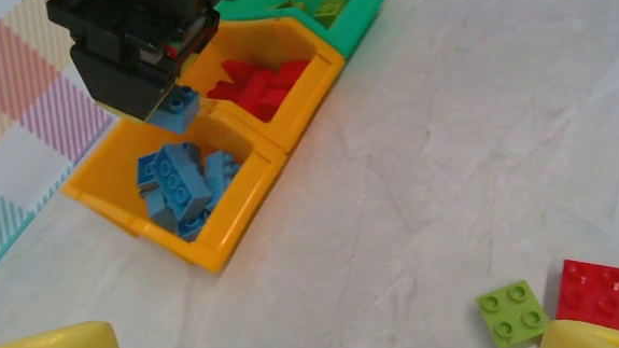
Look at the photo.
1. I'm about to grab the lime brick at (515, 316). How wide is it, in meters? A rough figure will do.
I'd estimate 0.03 meters.
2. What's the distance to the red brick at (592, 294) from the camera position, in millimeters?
Estimated at 230 millimeters.
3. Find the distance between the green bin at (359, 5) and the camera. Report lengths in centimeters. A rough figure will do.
45 centimeters from the camera.
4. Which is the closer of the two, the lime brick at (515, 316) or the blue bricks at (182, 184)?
The closer one is the lime brick.
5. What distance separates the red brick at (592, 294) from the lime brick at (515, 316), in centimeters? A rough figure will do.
The distance is about 4 centimeters.
